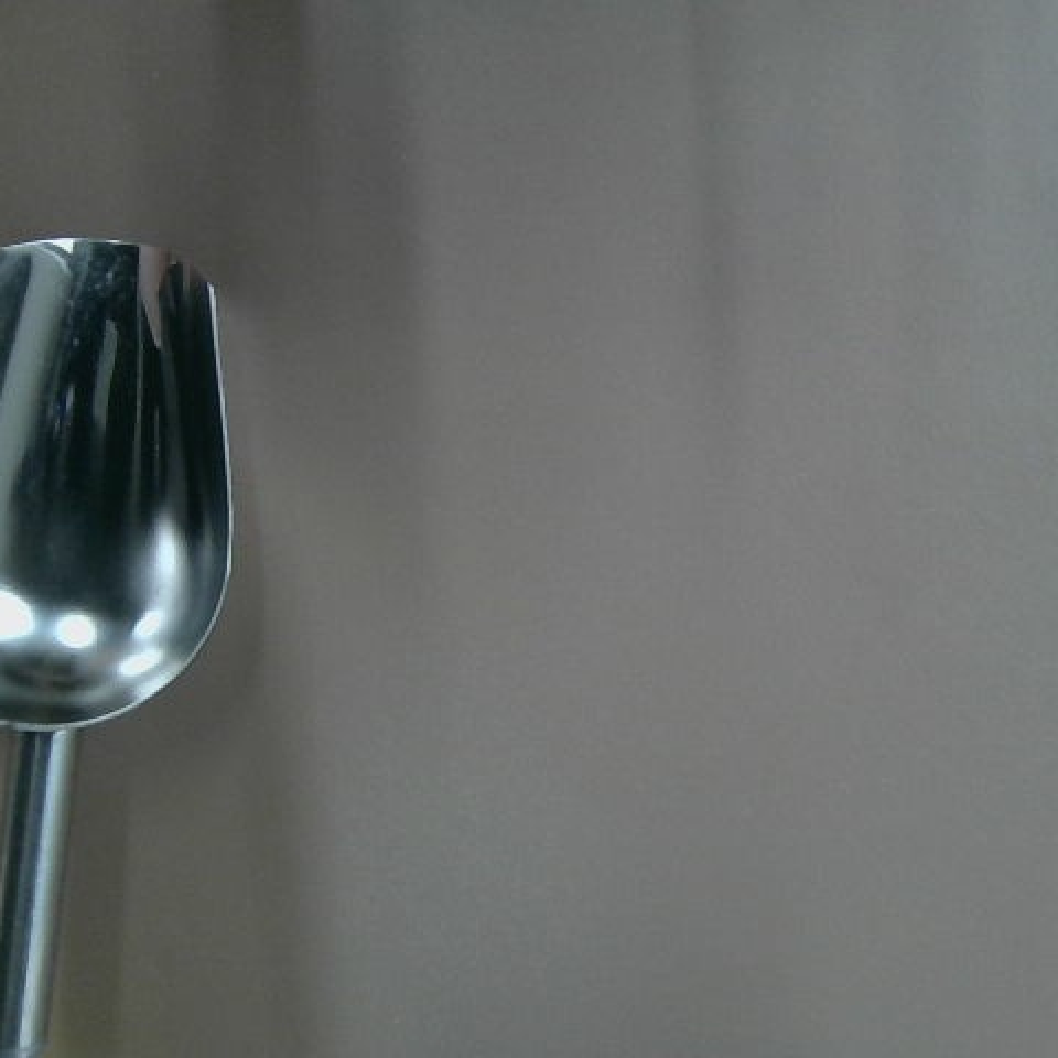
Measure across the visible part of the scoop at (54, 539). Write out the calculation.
True size ≈ 20.2 cm
Edge pixels: (54, 241), (54, 944)
Size in pixels = 944 − 241 = 703 px
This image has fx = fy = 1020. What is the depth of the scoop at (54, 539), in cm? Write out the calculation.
Distance = focal length × true size ÷ size in pixels = 1020 × 20.2 ÷ 703 = 29.3 cm
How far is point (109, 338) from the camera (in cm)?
29.8
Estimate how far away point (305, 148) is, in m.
0.32
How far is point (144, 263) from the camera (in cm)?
30.4
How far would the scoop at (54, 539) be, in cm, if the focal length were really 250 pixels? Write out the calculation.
Distance = focal length × true size ÷ size in pixels = 250 × 20.2 ÷ 703 = 7.2 cm
